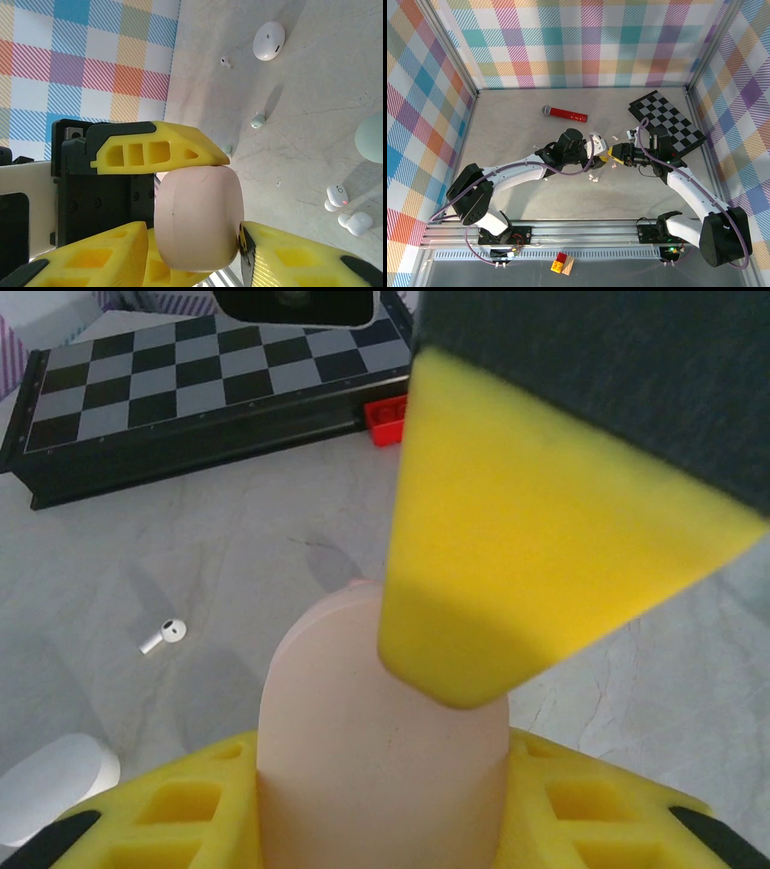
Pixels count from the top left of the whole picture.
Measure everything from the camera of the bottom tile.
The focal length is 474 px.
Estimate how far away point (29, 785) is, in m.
0.23
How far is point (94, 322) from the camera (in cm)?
56.6
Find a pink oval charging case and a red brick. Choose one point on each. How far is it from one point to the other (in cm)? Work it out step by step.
Pink oval charging case: pixel (361, 725), depth ≈ 7.1 cm
Red brick: pixel (387, 417), depth ≈ 38.2 cm
Offset across the image ≈ 15.4 cm
Depth offset = 38.2 − 7.1 = 31.1 cm
Total distance = √(offset across the image² + depth offset²) = √(15.4² + 31.1²) = 34.7 cm
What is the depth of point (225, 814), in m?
0.06
